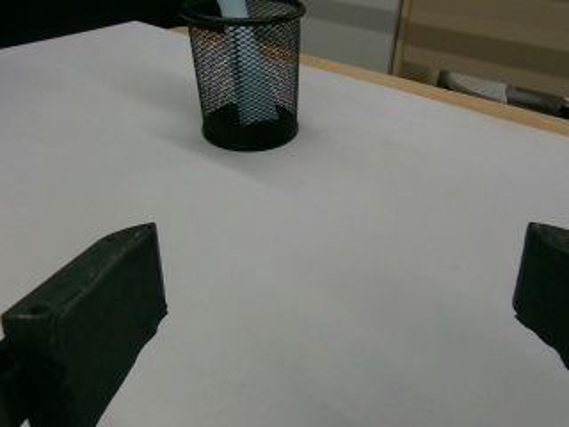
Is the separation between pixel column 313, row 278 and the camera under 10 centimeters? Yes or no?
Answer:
no
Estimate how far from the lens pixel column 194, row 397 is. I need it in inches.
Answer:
Depth: 6.2 inches.
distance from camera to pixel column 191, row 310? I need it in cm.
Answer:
About 19.2 centimeters from the camera.
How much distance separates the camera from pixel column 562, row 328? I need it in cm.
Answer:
Somewhere near 7.8 centimeters.
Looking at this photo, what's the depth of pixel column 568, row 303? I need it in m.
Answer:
Somewhere near 0.076 meters.
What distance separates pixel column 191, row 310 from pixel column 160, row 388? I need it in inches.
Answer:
The distance is about 1.6 inches.
